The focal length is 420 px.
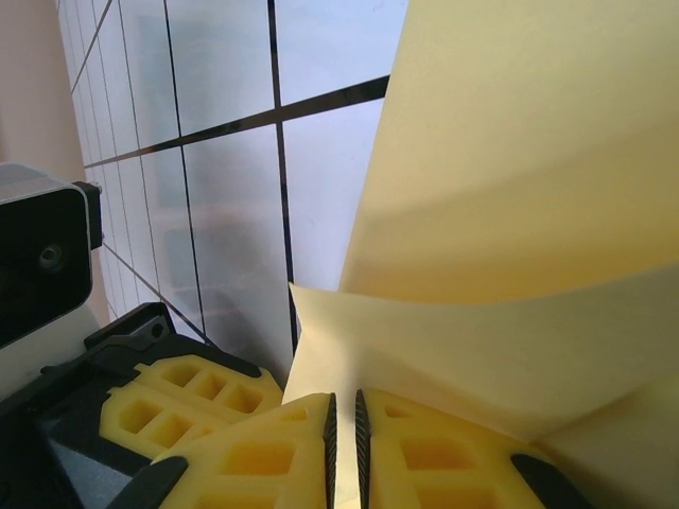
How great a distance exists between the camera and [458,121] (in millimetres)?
70

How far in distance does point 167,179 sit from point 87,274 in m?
0.106

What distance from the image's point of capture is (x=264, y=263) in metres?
0.143

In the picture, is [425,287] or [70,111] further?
[70,111]

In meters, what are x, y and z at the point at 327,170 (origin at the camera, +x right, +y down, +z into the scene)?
(-0.003, -0.022, 0.104)

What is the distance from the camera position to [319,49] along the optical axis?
0.098 m

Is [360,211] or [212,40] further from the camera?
[212,40]

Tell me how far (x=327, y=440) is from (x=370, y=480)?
0.46 inches

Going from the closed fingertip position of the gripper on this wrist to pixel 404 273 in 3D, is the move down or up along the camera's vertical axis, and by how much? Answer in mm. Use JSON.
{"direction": "up", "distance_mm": 32}

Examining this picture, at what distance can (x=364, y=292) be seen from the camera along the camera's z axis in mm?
97

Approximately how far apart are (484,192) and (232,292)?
5.03 inches

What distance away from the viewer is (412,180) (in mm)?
81

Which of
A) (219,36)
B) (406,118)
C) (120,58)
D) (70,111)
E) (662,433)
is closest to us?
(662,433)

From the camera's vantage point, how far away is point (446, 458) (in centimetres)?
7.0

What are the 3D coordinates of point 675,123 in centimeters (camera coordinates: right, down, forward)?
(3.8, -1.5, 4.7)

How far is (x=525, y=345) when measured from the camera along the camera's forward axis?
63 millimetres

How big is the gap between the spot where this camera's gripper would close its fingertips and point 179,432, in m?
0.058

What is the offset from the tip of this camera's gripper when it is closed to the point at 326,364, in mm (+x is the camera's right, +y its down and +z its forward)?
(-5, -9, 7)

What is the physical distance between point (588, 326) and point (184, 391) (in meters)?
0.116

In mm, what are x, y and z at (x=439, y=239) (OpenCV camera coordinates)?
(18, -4, 76)

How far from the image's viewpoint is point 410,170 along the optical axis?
0.081 m

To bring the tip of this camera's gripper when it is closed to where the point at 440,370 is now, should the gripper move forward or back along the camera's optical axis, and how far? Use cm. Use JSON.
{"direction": "back", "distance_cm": 1.7}

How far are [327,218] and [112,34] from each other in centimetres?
28.0

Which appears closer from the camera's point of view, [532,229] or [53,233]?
[532,229]

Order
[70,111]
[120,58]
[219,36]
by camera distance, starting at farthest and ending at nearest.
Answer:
1. [70,111]
2. [120,58]
3. [219,36]

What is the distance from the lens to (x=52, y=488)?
125 mm

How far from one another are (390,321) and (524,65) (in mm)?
49
